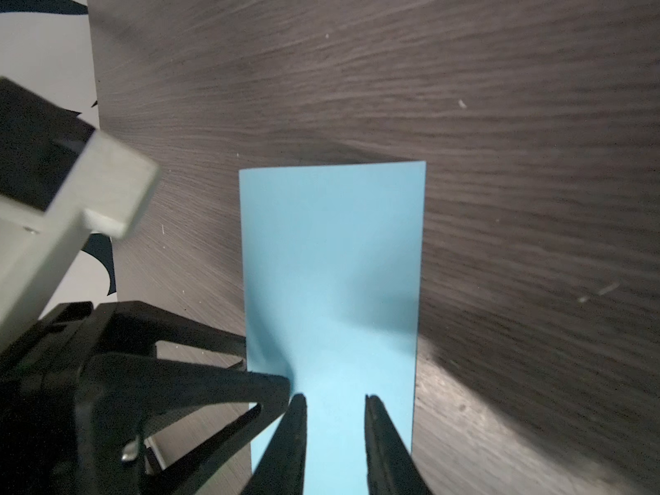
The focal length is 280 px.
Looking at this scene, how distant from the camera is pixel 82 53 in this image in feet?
1.398

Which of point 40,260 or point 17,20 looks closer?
point 40,260

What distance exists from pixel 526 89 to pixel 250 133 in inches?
5.36

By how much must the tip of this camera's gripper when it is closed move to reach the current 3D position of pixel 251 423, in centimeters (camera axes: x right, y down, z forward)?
(-3.7, 2.4, 3.2)

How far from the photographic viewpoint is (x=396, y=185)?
10.3 cm

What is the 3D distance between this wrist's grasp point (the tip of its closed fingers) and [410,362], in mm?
35

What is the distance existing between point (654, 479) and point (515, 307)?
0.047 meters

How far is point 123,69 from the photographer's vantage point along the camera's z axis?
0.307 metres

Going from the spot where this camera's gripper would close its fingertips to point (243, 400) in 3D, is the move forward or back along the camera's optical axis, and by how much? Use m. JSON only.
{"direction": "forward", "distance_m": 0.027}

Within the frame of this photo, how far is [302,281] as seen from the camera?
0.432ft

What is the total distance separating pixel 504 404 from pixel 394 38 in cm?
12.3

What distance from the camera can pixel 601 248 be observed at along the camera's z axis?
0.068m

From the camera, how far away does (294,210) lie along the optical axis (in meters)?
0.130

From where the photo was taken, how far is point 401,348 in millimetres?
111

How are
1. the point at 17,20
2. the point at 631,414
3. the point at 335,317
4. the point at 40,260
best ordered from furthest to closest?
the point at 17,20
the point at 335,317
the point at 40,260
the point at 631,414

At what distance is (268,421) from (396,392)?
6.4 cm

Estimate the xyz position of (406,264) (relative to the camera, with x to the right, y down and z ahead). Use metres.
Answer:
(0.029, 0.006, 0.105)

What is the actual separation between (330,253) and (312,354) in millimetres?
49

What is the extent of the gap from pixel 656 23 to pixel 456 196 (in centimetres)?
5.3

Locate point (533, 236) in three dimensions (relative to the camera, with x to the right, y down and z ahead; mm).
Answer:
(58, -3, 78)

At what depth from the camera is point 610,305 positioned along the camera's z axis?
0.068 m

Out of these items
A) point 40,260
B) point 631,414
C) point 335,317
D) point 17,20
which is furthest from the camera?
point 17,20

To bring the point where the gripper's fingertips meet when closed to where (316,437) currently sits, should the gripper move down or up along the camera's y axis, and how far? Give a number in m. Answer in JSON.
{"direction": "down", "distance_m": 0.040}

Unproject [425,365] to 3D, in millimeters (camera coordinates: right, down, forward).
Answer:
(37, 43, 105)

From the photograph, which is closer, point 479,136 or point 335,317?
point 479,136

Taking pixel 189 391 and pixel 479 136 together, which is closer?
pixel 479 136

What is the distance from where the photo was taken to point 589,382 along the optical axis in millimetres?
73
